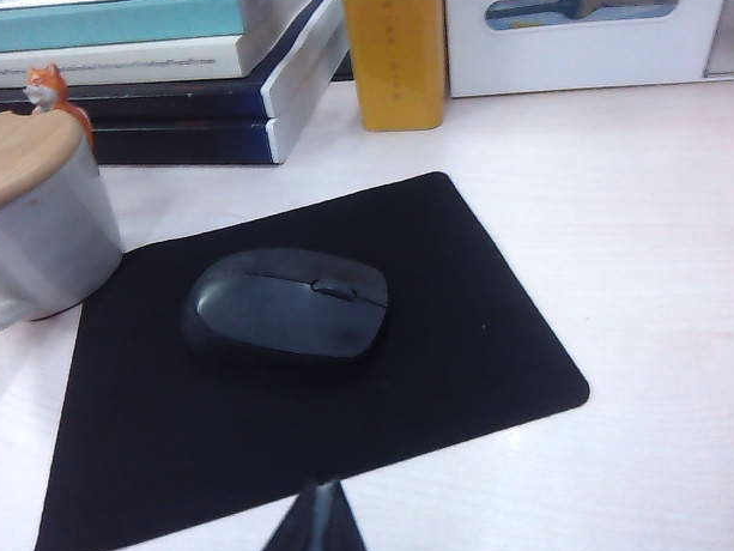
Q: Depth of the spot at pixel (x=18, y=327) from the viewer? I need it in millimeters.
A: 298 millimeters
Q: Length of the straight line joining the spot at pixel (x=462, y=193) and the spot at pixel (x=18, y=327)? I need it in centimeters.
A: 26.1 centimeters
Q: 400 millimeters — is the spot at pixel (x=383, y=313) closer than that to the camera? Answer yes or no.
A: yes
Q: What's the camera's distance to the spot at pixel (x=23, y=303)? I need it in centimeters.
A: 28.4 centimeters
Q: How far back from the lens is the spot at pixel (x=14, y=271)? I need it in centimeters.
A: 26.9 centimeters
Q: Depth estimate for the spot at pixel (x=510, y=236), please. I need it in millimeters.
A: 296 millimeters
